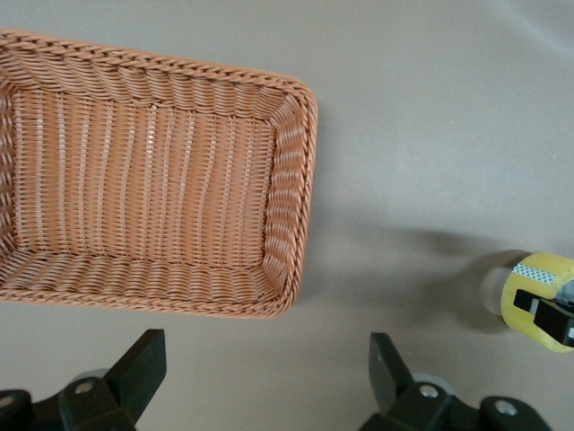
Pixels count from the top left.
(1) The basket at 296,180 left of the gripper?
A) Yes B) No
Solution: B)
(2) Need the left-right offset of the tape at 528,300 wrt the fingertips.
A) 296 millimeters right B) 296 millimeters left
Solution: A)
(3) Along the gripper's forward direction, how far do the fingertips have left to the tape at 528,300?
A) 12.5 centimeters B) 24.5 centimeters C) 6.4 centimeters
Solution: B)
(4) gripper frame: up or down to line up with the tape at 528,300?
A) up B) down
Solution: B)
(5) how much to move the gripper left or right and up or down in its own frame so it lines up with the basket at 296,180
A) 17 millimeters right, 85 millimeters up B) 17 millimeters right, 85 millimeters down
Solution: A)
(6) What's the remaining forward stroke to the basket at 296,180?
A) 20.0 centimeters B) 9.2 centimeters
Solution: A)
